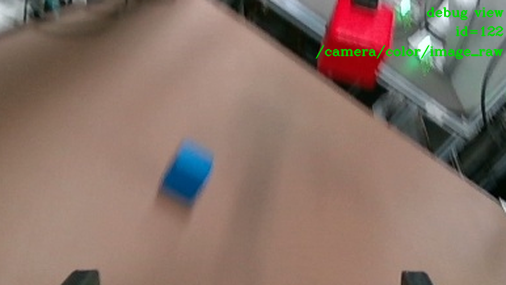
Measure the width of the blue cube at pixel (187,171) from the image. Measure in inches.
2.1 inches
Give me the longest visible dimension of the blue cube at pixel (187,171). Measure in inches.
3.1 inches
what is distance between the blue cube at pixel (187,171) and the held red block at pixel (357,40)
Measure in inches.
15.2 inches
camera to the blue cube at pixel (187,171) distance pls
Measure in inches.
26.0 inches
